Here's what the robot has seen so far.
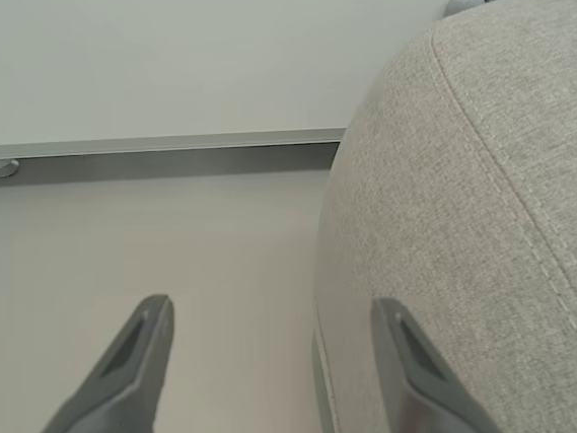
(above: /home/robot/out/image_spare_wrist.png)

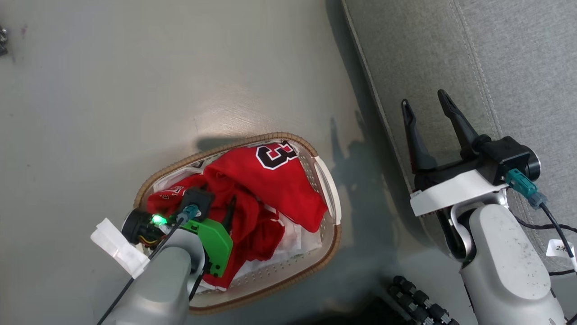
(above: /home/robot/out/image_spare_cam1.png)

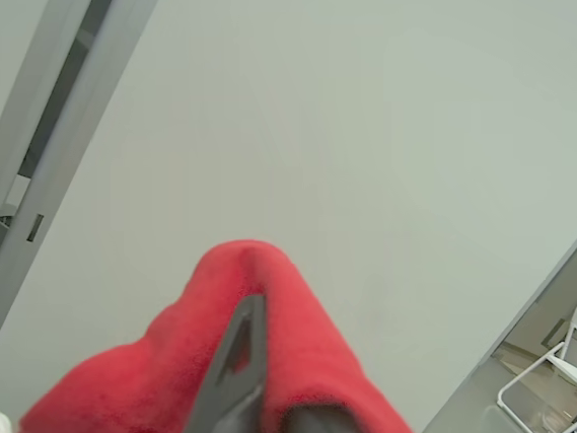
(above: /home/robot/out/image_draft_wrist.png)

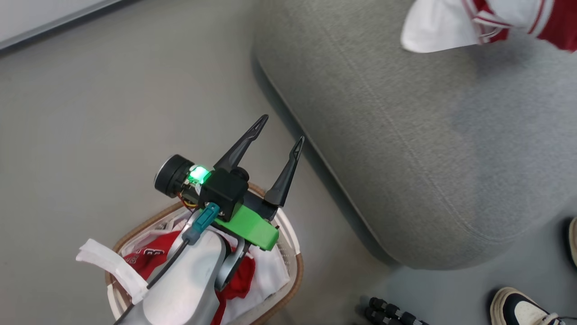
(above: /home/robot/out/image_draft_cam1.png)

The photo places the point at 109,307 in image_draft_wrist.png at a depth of 62.5 centimeters.
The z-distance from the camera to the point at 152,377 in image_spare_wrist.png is 8.7 centimeters.
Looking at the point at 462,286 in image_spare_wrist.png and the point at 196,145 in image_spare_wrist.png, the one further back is the point at 196,145 in image_spare_wrist.png.
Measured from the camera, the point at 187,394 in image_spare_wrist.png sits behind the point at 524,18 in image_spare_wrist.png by 20.8 centimeters.
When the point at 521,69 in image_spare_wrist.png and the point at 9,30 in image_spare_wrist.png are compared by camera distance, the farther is the point at 9,30 in image_spare_wrist.png.
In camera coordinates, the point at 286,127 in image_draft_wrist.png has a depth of 63.5 centimeters.
